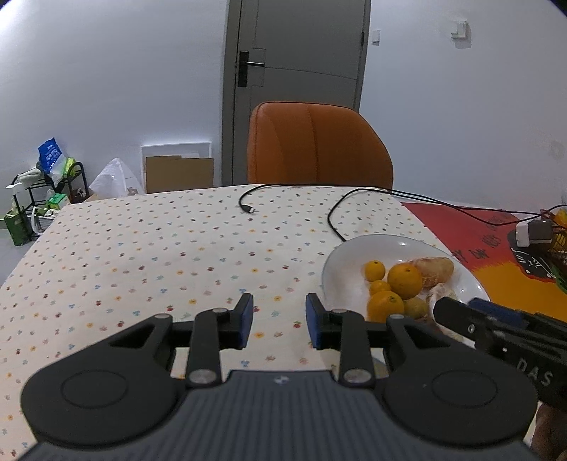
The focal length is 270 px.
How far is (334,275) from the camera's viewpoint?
0.27 m

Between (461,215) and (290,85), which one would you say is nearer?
(461,215)

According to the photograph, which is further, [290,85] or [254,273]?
[290,85]

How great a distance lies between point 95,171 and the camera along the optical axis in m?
1.45

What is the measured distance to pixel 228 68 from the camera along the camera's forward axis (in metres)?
1.31

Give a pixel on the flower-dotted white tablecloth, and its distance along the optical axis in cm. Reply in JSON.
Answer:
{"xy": [160, 255], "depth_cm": 31.5}

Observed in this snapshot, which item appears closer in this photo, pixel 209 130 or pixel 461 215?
pixel 461 215

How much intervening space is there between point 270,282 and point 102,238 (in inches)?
10.48

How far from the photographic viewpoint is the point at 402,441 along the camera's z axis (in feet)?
0.12

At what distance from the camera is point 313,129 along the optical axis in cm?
67.0

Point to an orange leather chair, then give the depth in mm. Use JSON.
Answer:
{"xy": [315, 145], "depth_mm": 684}

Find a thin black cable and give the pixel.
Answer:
[245,207]

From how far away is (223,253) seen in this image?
1.087 feet

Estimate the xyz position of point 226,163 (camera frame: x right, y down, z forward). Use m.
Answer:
(-0.349, -0.476, 1.638)

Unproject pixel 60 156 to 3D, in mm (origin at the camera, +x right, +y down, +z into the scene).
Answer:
(-1472, -537, 1237)

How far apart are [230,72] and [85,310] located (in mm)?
1531

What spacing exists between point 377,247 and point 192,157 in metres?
1.47

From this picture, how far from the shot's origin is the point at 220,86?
54.07 inches

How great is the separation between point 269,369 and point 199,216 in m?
0.28

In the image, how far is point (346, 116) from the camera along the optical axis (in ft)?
2.28
